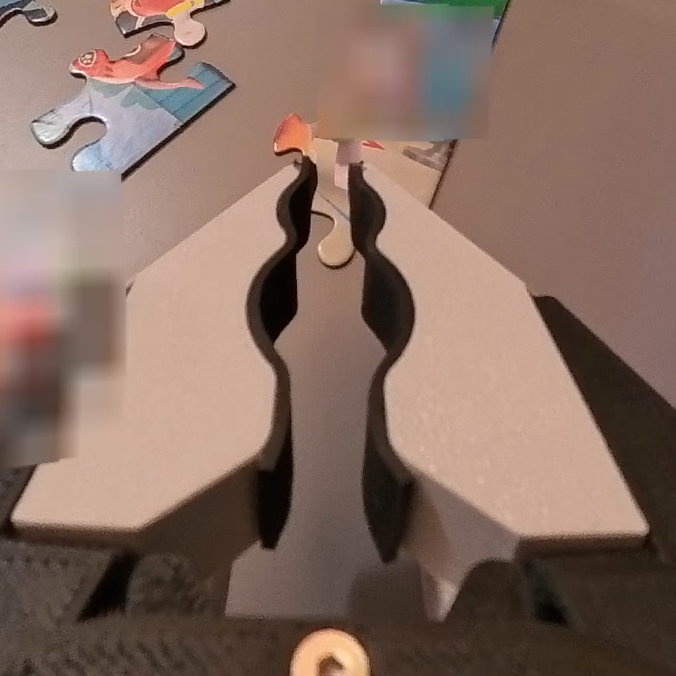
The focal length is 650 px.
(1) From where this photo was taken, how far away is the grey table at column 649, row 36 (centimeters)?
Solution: 21.5 centimeters
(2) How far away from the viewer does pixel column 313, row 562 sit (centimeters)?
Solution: 16.3 centimeters
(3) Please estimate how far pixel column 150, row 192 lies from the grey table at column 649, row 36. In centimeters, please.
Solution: 18.1 centimeters
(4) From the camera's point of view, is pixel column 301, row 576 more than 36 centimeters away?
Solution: No
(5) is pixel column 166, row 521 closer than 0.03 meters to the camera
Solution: No
